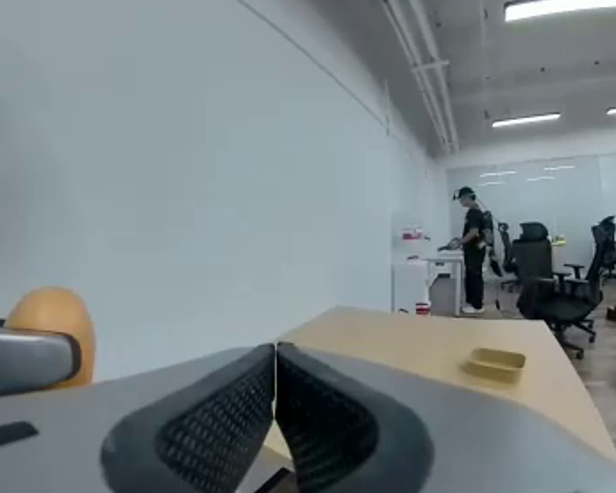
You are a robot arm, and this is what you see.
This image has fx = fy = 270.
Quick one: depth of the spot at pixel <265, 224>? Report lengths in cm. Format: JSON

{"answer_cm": 95.9}

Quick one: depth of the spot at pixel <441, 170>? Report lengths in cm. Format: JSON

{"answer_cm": 459.3}

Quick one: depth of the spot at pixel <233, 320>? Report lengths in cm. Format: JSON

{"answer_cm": 83.9}

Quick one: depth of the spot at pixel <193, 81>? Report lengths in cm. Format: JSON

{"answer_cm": 65.8}

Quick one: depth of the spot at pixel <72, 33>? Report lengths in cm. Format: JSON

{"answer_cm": 35.3}

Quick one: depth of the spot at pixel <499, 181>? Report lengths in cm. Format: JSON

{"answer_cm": 413.5}

